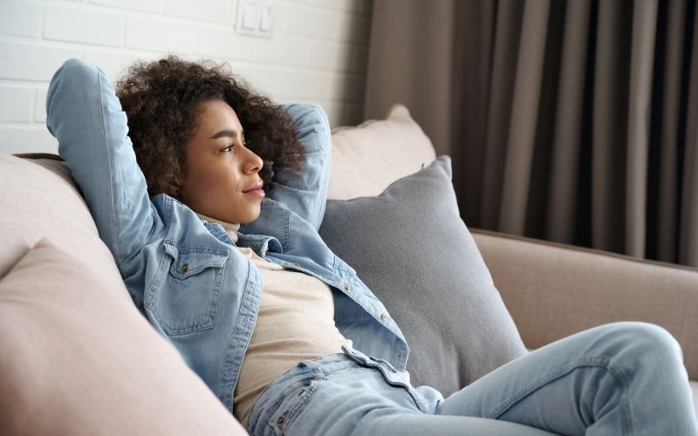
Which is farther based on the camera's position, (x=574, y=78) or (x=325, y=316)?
(x=574, y=78)

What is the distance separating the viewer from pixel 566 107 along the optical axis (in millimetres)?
2576

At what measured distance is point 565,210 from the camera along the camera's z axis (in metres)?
2.62

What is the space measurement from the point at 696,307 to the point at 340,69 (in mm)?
1266

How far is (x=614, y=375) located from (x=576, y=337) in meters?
0.10

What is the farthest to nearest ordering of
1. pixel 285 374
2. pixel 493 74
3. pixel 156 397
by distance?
1. pixel 493 74
2. pixel 285 374
3. pixel 156 397

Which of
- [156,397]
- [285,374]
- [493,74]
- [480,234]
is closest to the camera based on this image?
[156,397]

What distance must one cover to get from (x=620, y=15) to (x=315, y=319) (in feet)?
5.05

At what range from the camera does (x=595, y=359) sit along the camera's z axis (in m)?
1.13

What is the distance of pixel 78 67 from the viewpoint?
4.38 feet

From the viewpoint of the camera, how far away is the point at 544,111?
8.93 ft

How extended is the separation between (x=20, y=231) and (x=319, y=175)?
2.69 ft

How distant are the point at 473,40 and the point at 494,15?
4.0 inches

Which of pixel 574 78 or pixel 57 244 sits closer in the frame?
pixel 57 244

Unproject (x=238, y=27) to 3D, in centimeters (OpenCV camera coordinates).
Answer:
(-28, -48, 226)

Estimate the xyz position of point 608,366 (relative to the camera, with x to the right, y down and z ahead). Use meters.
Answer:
(0.32, 0.18, 1.11)

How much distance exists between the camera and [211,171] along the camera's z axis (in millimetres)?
1577

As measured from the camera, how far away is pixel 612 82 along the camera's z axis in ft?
8.25

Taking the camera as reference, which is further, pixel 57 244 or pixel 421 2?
pixel 421 2

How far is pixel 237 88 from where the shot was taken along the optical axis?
1754 mm

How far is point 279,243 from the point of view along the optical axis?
1619 mm

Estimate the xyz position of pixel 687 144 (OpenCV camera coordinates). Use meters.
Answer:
(0.90, -0.20, 2.38)

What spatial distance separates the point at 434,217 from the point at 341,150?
35 cm
